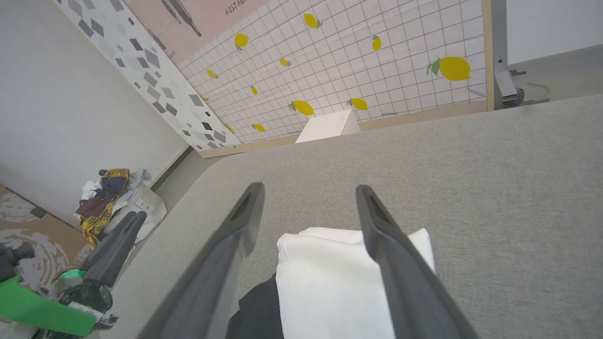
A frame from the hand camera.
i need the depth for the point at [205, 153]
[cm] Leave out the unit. 181.6
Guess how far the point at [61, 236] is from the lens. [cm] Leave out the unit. 127.1
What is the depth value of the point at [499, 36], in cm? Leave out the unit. 71.2
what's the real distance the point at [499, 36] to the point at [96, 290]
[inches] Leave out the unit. 44.3
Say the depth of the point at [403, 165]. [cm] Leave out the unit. 31.9
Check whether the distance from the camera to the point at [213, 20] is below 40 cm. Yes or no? no
